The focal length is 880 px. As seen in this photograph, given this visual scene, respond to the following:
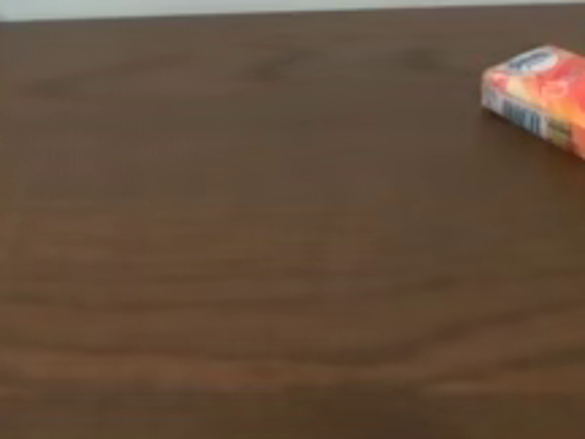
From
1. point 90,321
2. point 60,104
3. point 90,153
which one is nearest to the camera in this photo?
point 90,321

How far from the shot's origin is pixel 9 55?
0.556 meters

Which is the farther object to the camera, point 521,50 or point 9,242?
point 521,50

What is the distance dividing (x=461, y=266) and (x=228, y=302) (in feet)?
0.332

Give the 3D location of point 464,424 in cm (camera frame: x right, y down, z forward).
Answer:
(5.8, 7.0, 31.8)

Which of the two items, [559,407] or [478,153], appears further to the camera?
[478,153]

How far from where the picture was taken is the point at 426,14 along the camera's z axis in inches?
23.67

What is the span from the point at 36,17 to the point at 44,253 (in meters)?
0.267

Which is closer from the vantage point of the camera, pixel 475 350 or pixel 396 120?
pixel 475 350

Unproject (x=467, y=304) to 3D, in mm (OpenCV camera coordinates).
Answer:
(69, 34, 367)

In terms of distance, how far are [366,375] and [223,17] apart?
33.9cm

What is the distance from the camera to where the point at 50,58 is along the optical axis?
55.2cm

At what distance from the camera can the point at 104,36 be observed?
578 mm

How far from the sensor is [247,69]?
0.535m

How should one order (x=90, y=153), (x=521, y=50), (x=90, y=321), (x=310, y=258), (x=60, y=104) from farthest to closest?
(x=521, y=50) → (x=60, y=104) → (x=90, y=153) → (x=310, y=258) → (x=90, y=321)

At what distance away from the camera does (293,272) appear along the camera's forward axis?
0.383 m

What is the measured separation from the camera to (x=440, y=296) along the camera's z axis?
0.371 meters

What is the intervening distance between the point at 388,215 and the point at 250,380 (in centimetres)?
12.1

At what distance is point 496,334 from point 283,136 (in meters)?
0.170

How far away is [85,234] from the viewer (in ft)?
1.320

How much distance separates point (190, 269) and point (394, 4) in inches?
11.77

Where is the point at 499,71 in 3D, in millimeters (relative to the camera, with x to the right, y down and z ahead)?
(108, -78, 471)

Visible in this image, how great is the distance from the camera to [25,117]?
0.489m
